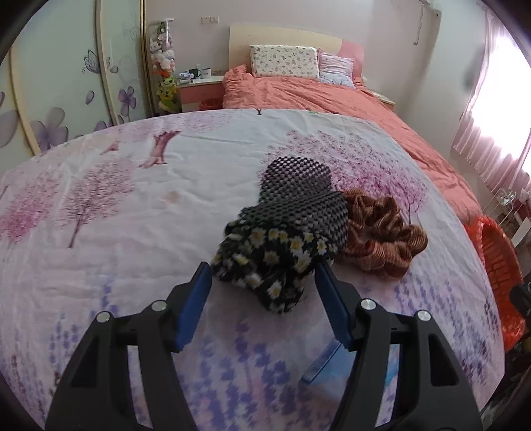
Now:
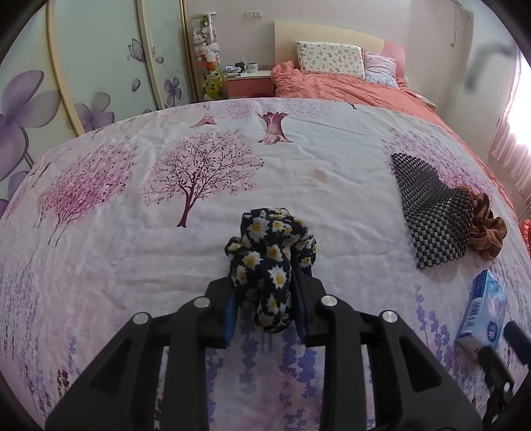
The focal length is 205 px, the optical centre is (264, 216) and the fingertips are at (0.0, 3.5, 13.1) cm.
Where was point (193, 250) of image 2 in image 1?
[73, 266]
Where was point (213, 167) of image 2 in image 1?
[99, 196]
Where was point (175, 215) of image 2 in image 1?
[68, 239]
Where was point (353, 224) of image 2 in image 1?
[184, 245]
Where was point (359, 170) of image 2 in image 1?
[219, 185]
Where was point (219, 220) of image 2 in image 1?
[90, 242]
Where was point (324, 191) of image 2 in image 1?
[170, 212]
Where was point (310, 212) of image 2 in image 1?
[150, 234]
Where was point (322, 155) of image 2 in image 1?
[186, 174]
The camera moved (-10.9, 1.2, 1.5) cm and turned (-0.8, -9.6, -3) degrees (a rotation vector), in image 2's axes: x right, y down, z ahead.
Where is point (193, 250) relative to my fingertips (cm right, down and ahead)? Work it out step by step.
In image 1: (73, 266)
Lens distortion: too large to triangulate
Depth by eye ≈ 13.8 cm
Right of the camera ≈ -5.1 cm
Down from the camera ≈ 2.4 cm
From the fingertips = (right, down, depth) − fingertips = (-5.1, 2.4, 13.8) − (0.0, 3.5, 13.1) = (-5.1, -1.1, 0.7) cm
Between the fingers? no
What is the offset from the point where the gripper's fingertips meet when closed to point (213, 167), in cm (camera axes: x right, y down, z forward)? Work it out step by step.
In image 1: (99, 196)
Lens distortion: too large to triangulate
Depth by eye ≈ 19.7 cm
Right of the camera ≈ -5.2 cm
Down from the camera ≈ -4.9 cm
From the fingertips = (right, down, depth) − fingertips = (-5.2, -4.9, 19.7) − (0.0, 3.5, 13.1) = (-5.2, -8.4, 6.6) cm
Between the fingers? no
